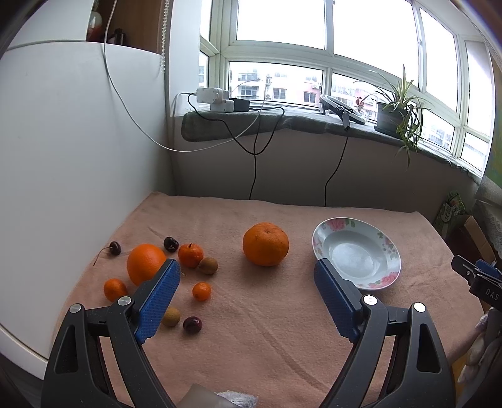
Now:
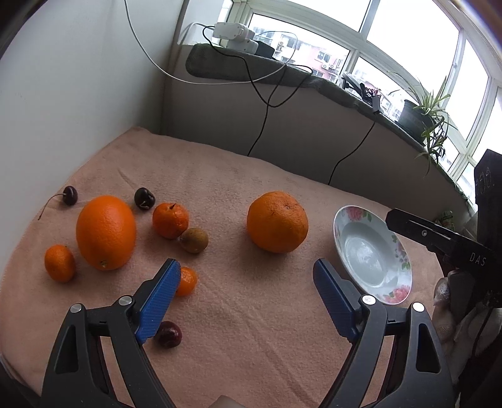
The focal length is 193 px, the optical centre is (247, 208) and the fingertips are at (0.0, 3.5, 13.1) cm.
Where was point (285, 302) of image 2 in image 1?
[277, 298]
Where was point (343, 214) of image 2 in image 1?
[324, 227]
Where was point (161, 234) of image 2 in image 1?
[186, 265]
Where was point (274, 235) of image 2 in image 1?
[260, 253]
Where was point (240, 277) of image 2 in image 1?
[243, 285]
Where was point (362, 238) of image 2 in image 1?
[349, 242]
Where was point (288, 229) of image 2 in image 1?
[269, 247]
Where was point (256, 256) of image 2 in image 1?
[253, 270]
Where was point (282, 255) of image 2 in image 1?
[273, 267]
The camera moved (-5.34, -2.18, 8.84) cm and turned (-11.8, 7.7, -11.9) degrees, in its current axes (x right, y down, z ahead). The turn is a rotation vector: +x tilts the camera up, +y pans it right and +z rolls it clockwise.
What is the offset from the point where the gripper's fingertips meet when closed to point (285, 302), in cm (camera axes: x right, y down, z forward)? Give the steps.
In image 1: (277, 298)
Lens distortion: significant, but it mostly cancels in the depth
Corrected for the turn = (277, 298) rotated by (11.8, -7.7, 11.9) degrees = (236, 254)
Parallax in x = 236 − 285 = -49 px
Pixels from centre = 236 − 247 = -11 px
Depth = (focal length × move right − pixels from centre × move ahead) / parallax = (193 × (-5.34) − (-11) × 8.84) / (-49) = (-1030.62 − (-97.24)) / (-49) = -933.38 / (-49) = 19.0 cm
Right of the camera ≈ 4.2 cm
Down from the camera ≈ 10.1 cm
From the fingertips = (right, down, depth) − fingertips = (4.2, 10.1, 19.0) − (0.0, 3.5, 13.1) = (4.2, 6.6, 5.9) cm
Would the fingertips close on that exact spot? no
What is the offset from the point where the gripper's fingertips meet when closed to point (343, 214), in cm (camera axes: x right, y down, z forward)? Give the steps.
In image 1: (324, 227)
Lens distortion: too large to triangulate
Estimated depth ≈ 27.2 cm
Right of the camera ≈ 14.9 cm
Down from the camera ≈ 0.9 cm
From the fingertips = (right, down, depth) − fingertips = (14.9, 0.9, 27.2) − (0.0, 3.5, 13.1) = (14.9, -2.6, 14.1) cm
Would the fingertips close on that exact spot? no
